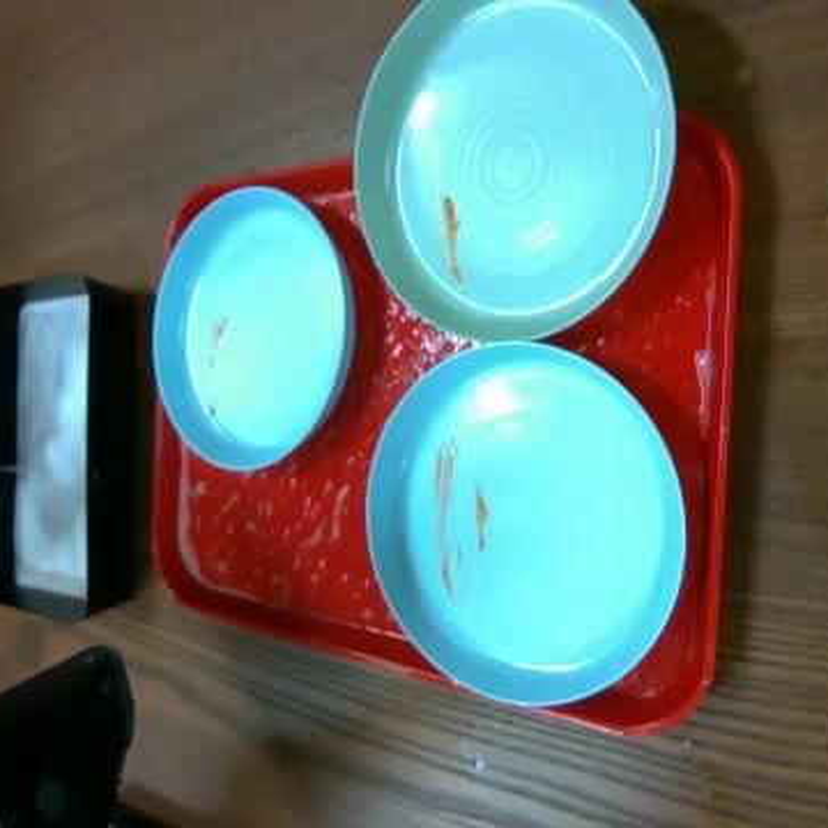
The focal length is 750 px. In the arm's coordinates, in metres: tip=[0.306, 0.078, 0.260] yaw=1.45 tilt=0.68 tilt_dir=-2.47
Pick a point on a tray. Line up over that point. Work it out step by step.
Tray: at (681, 668)
Spot straight below the gripper: (794, 509)
Error right in the picture ≈ -0.049 m
Error up in the picture ≈ -0.077 m
Picture right, in the arm's axes = (cos(yaw), sin(yaw)) = (cos(1.45), sin(1.45)) = (0.121, 0.993)
Picture up, in the arm's axes = (-sin(yaw), cos(yaw)) = (-0.993, 0.121)
Move = error right × picture right + error up × picture up = -0.049 × (0.121, 0.993) + (-0.077) × (-0.993, 0.121) = (0.071, -0.058) m
Target = tip + move = (0.306, 0.078) + (0.071, -0.058) = (0.377, 0.020) m
Distance to move = √(0.071² + (-0.058)²) = 0.092 m
Lined up before moving (within 0.02 m)? 0.092 ≥ 0.02, so no
